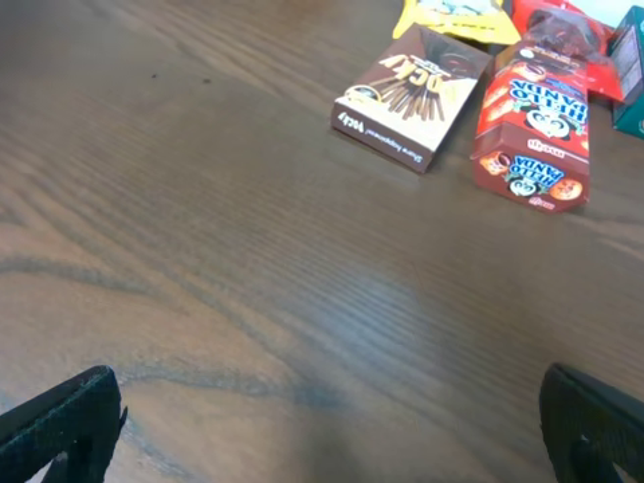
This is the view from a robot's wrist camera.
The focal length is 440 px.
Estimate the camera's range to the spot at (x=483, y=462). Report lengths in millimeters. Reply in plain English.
The spot at (x=483, y=462) appears at a camera distance of 196 millimeters.
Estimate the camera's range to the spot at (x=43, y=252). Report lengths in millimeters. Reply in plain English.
The spot at (x=43, y=252) appears at a camera distance of 225 millimeters.
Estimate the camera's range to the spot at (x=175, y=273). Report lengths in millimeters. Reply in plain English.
The spot at (x=175, y=273) appears at a camera distance of 229 millimeters.
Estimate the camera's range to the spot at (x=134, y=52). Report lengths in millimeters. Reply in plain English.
The spot at (x=134, y=52) appears at a camera distance of 332 millimeters.
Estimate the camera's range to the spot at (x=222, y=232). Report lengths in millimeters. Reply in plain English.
The spot at (x=222, y=232) appears at a camera distance of 248 millimeters.
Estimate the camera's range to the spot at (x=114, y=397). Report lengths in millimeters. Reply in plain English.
The spot at (x=114, y=397) appears at a camera distance of 95 millimeters.
